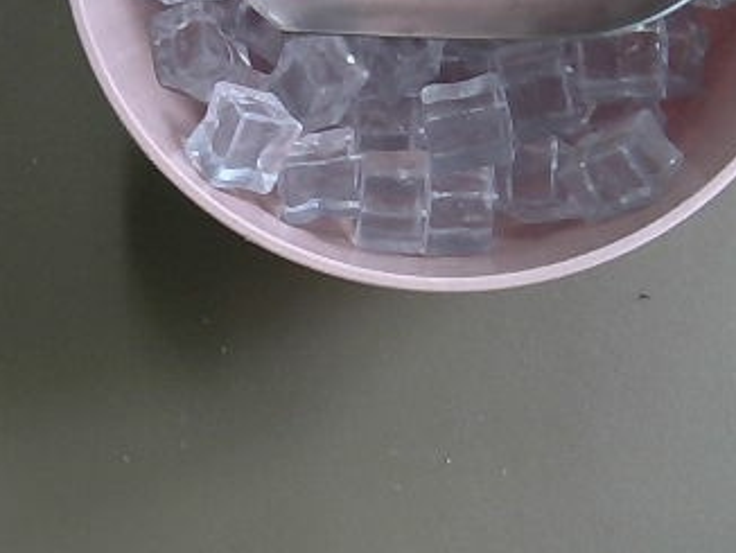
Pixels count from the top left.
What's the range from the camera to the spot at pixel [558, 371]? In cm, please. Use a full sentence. The estimated depth of the spot at pixel [558, 371] from the camera is 35.1 cm.
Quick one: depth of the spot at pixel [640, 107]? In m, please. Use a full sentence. From the viewpoint of this photo, the spot at pixel [640, 107] is 0.301 m away.
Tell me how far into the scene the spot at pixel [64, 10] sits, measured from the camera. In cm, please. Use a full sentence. Measured from the camera, the spot at pixel [64, 10] is 36.6 cm away.
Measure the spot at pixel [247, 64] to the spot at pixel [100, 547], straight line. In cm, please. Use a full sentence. A straight line from the spot at pixel [247, 64] to the spot at pixel [100, 547] would be 16.7 cm long.
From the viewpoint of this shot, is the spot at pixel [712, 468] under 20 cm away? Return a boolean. false
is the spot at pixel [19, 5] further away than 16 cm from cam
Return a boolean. true
